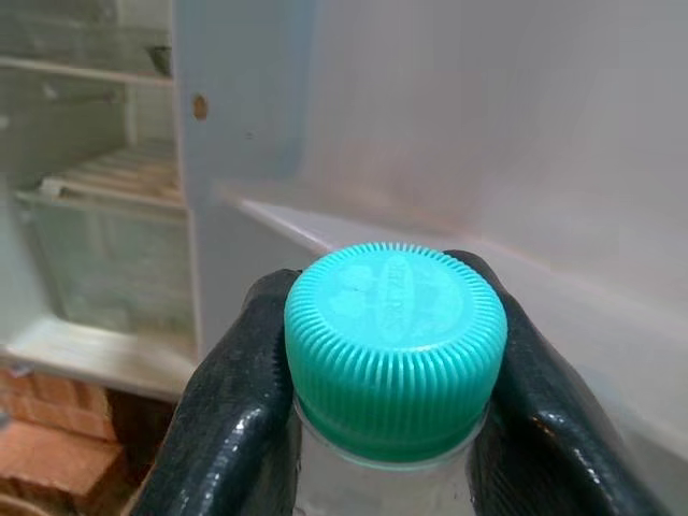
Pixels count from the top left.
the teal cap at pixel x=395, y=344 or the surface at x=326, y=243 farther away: The surface at x=326, y=243
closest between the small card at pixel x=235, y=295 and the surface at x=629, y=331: Not in the image
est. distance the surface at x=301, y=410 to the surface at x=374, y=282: 2 cm
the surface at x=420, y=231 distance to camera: 25 cm
